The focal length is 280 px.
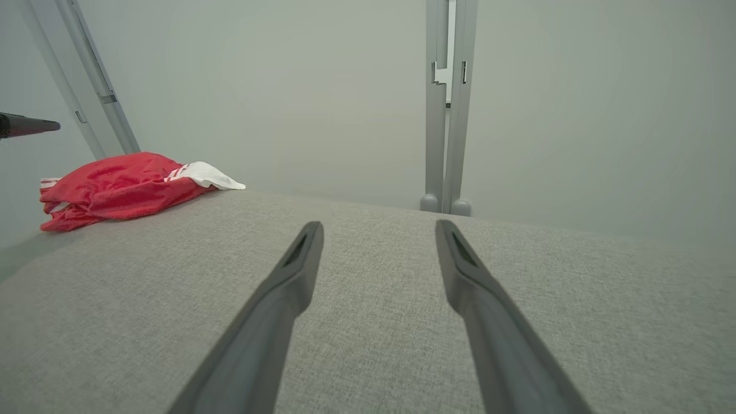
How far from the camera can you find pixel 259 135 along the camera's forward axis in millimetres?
728

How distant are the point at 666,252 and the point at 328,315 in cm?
28.6

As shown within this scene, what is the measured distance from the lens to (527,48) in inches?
16.95

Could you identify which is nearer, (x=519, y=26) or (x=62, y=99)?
(x=519, y=26)

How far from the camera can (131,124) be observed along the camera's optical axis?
2.979 feet

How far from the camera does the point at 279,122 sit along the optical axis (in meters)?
0.685

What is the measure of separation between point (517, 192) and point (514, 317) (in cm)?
53.9

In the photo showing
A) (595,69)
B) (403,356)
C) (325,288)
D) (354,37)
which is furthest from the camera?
(354,37)

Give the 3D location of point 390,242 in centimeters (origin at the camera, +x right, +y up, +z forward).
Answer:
(2.2, -3.4, 26.4)

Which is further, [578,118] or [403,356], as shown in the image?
[578,118]

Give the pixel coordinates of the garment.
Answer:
[115, 187]

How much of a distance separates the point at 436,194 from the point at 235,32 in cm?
57.2

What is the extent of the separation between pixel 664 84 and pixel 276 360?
58.9cm

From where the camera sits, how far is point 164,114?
2.706ft

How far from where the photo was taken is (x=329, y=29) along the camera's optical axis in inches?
21.26

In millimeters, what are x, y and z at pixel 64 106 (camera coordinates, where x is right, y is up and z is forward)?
(-862, 283, 760)

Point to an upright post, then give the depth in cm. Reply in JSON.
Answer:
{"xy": [436, 138], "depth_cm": 56.1}

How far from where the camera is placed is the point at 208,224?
32.2 cm

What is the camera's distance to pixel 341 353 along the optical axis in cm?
16.6
